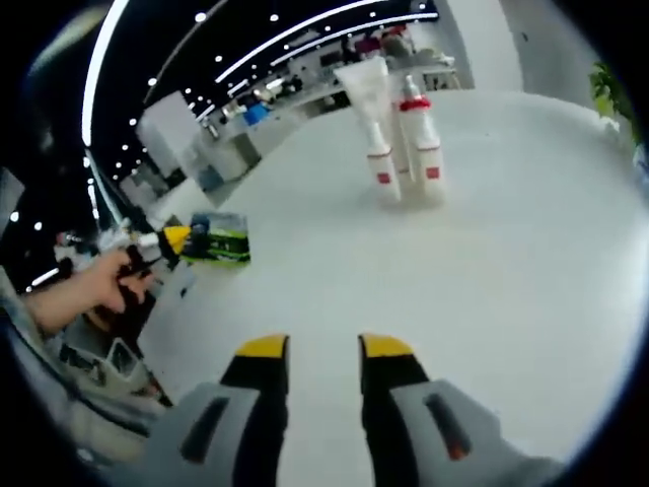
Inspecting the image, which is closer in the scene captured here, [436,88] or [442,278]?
[442,278]

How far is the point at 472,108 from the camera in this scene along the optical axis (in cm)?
41.6

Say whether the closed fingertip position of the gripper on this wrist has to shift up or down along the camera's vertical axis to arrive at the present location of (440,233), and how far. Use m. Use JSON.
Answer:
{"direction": "up", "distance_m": 0.064}

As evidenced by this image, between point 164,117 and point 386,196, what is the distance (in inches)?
183.18

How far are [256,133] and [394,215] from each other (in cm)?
286.5

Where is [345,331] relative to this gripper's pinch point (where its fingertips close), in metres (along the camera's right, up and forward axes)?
(0.008, -0.026, 0.054)

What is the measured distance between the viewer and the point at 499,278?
0.471 feet

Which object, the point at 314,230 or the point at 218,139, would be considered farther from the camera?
the point at 218,139

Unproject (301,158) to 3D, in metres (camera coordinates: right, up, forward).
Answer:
(-0.063, 0.228, 0.550)

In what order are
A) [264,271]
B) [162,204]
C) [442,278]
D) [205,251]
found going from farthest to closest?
[162,204]
[205,251]
[264,271]
[442,278]

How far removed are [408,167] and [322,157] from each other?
0.933ft

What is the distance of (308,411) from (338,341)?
7.2 centimetres

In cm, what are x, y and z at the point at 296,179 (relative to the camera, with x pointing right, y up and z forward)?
(-6.3, 14.2, 46.2)

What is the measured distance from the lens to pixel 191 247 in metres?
0.310

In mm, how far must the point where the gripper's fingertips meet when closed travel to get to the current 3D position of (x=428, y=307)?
86

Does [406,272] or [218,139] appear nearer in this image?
[406,272]

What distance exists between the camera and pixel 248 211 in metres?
0.453

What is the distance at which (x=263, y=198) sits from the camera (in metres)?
0.468

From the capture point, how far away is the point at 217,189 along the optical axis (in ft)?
11.579

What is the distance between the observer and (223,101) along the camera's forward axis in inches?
151.99

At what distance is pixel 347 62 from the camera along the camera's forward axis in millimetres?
3466

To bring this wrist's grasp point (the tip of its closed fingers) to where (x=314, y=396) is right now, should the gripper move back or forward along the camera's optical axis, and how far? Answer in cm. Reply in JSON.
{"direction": "forward", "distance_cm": 2.0}

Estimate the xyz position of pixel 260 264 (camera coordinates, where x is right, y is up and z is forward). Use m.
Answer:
(-0.095, -0.033, 0.303)

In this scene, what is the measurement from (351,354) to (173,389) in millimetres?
274

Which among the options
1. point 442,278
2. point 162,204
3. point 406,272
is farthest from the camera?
point 162,204

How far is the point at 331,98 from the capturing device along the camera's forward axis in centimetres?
272.9

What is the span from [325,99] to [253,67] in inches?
106.40
